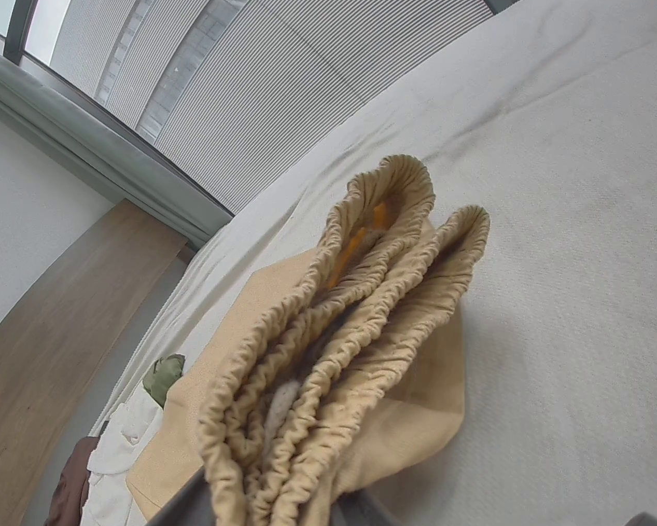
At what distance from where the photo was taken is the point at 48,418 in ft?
1.46

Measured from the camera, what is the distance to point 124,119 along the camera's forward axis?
0.96 meters

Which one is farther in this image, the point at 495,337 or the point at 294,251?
the point at 294,251

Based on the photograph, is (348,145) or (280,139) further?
(280,139)

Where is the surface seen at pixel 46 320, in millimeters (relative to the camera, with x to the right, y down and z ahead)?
(-950, 160, 587)

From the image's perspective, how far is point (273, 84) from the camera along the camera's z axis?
891mm

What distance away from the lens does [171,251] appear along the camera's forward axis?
112.0 cm

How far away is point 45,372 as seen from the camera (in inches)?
19.97

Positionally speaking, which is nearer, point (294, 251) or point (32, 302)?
point (294, 251)

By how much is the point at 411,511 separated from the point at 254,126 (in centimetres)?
115.2

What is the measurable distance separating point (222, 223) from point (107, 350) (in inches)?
28.61

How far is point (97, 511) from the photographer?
0.505ft

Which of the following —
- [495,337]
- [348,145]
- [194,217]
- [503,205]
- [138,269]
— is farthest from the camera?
[194,217]

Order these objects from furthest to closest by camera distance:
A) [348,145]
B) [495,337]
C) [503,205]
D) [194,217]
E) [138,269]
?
[194,217] > [138,269] > [348,145] > [503,205] > [495,337]

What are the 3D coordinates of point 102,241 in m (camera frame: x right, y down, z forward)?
(-0.930, -0.128, 0.886)

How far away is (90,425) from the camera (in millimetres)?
545

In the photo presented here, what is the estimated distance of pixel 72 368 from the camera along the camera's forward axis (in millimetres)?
584

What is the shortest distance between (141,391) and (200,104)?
3.521 ft

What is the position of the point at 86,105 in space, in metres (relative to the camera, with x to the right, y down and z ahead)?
(-1.051, -0.801, 0.853)

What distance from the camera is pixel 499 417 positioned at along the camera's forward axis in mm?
83

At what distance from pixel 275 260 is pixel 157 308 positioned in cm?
89.9

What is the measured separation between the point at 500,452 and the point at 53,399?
3.473 ft

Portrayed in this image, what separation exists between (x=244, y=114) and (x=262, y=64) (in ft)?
0.66
